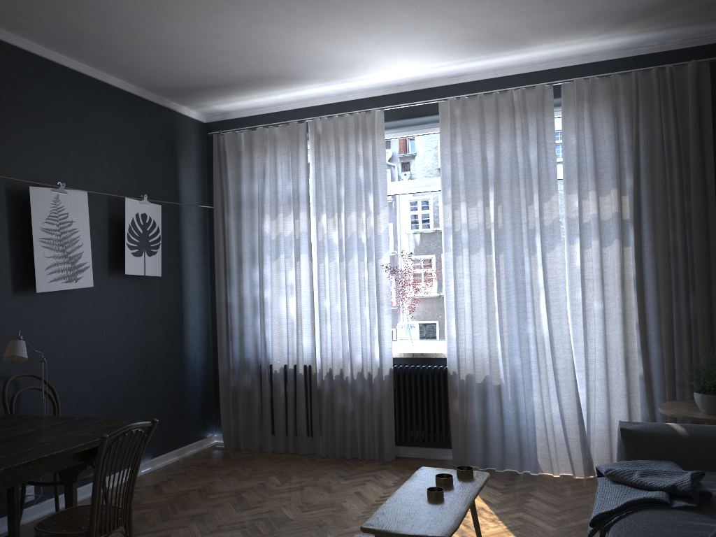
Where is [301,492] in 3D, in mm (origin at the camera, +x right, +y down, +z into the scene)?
(-379, 1441, 4172)

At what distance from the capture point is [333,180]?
5066mm

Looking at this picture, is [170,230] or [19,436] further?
[170,230]

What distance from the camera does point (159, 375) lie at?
16.4ft

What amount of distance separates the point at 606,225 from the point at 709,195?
2.15 ft

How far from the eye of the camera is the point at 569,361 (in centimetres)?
436

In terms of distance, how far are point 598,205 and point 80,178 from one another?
361cm

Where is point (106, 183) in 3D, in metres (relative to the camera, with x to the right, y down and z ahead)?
(-1.85, -0.70, 4.55)

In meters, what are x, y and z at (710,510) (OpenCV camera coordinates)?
(1.39, 0.92, 2.45)

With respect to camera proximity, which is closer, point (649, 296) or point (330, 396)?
point (649, 296)

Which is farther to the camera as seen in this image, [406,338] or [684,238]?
[406,338]

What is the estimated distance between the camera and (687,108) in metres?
4.14

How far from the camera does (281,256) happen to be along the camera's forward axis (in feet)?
17.3

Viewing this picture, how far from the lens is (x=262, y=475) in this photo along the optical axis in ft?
15.1

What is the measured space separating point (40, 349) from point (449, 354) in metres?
2.82

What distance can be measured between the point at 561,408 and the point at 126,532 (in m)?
2.93

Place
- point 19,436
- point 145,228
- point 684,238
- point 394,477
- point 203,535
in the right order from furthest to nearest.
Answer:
1. point 145,228
2. point 394,477
3. point 684,238
4. point 203,535
5. point 19,436

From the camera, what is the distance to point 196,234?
5.55 metres

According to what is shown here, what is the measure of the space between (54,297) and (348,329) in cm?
213

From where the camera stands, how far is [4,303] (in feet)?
12.3

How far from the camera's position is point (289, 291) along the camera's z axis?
5205mm

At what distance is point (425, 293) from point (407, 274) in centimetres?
22

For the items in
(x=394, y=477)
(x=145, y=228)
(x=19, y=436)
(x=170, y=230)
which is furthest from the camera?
(x=170, y=230)
